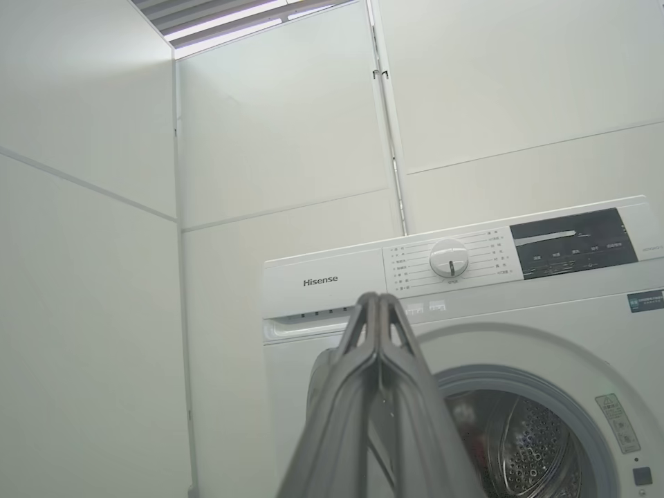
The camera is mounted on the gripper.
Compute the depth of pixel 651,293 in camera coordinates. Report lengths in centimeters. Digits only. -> 36.8
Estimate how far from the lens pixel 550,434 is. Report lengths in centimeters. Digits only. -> 41.4
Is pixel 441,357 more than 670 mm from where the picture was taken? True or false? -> false
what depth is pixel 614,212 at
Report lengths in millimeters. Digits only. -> 385
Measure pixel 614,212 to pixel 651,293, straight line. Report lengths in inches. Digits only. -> 4.2
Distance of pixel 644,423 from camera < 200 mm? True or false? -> false
